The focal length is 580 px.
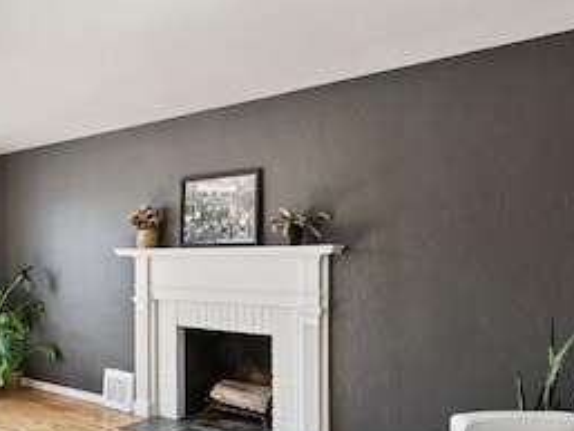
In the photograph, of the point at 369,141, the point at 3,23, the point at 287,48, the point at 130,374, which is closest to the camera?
the point at 3,23

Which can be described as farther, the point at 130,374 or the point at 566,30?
the point at 130,374

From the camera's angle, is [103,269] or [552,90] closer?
[552,90]

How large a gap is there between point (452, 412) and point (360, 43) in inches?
77.9

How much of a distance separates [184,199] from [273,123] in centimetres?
87

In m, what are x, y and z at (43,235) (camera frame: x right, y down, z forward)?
(-2.27, 0.18, 4.98)

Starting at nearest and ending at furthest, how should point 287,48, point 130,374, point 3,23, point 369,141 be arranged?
1. point 3,23
2. point 287,48
3. point 369,141
4. point 130,374

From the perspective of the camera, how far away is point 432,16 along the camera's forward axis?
2842mm

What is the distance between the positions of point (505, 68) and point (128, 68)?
1.94m

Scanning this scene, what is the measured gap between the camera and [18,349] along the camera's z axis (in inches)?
179

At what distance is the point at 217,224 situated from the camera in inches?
161

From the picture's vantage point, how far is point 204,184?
13.7 feet

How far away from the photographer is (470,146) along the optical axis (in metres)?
3.36

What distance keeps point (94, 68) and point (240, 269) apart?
1606mm

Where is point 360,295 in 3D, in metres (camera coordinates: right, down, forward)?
(0.39, 0.49, 3.60)

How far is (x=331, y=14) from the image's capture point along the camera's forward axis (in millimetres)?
2711

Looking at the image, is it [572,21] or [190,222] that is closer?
[572,21]

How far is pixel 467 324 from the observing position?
330 centimetres

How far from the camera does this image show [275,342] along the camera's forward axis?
380 cm

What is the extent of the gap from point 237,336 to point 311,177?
4.69 ft

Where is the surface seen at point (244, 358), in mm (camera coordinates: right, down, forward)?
(-362, 1108, 4410)

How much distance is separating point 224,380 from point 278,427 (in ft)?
2.72

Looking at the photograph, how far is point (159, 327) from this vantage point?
4.26 m
